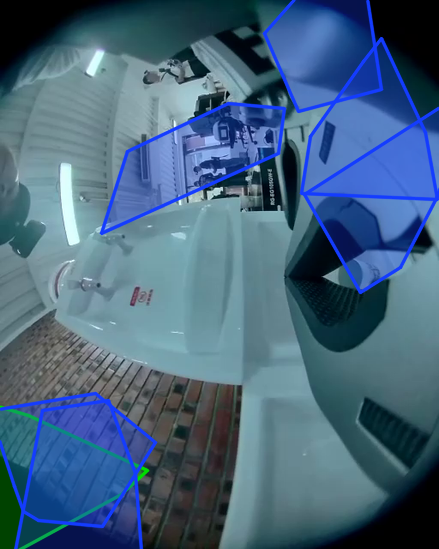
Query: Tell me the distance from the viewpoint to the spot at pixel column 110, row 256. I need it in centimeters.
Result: Roughly 26.1 cm
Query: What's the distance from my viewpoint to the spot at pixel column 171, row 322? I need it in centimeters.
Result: Roughly 16.1 cm
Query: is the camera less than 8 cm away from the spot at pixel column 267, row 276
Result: No
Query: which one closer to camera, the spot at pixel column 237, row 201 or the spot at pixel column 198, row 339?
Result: The spot at pixel column 198, row 339
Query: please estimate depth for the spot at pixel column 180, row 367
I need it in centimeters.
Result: Roughly 10.9 cm
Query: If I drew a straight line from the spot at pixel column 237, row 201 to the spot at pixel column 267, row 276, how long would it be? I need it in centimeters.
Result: Roughly 14.8 cm
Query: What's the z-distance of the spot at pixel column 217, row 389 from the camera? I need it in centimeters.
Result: Roughly 38.2 cm
